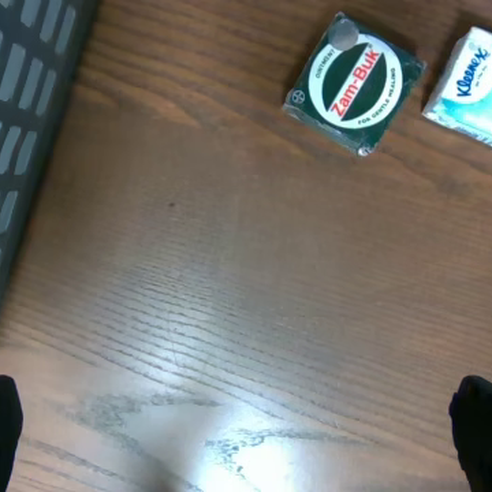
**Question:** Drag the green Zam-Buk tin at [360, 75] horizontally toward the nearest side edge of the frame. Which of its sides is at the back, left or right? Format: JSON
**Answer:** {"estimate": "left"}

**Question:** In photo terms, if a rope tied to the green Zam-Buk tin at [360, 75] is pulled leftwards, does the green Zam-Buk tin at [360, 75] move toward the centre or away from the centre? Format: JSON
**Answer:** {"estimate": "toward the centre"}

